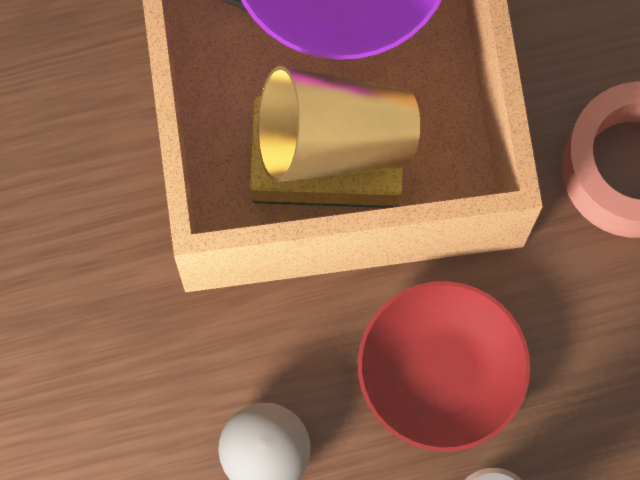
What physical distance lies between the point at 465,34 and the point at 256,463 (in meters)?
0.38

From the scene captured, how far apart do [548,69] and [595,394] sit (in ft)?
0.85

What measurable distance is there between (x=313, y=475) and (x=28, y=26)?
16.44 inches

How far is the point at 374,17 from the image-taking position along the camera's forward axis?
1376 millimetres

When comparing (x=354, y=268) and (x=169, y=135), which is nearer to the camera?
(x=169, y=135)

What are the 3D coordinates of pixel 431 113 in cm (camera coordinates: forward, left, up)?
(144.1, -8.7, 9.8)

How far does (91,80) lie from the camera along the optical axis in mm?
1449

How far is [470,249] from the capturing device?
1402 millimetres

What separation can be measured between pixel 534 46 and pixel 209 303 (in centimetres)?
32.6

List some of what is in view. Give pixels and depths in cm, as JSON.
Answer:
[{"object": "cup", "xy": [333, 125], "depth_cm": 130.5}]

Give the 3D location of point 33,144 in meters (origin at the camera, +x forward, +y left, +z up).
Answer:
(1.436, 0.222, 0.074)

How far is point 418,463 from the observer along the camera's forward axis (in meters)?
1.38

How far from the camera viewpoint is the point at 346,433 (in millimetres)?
1384

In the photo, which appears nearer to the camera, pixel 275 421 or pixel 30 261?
pixel 275 421

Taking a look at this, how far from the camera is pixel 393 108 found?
52.44 inches

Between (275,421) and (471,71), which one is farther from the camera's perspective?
(471,71)

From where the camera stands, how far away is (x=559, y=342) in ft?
4.60

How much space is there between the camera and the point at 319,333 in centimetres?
140.2
